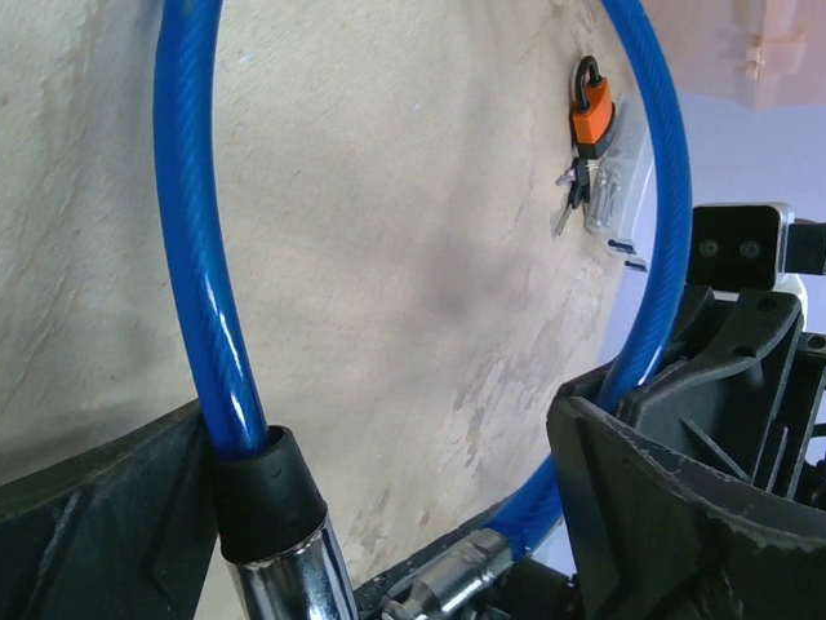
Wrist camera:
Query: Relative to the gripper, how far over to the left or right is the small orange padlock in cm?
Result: right 12.8
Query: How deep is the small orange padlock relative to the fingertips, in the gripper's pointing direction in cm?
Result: 28.8
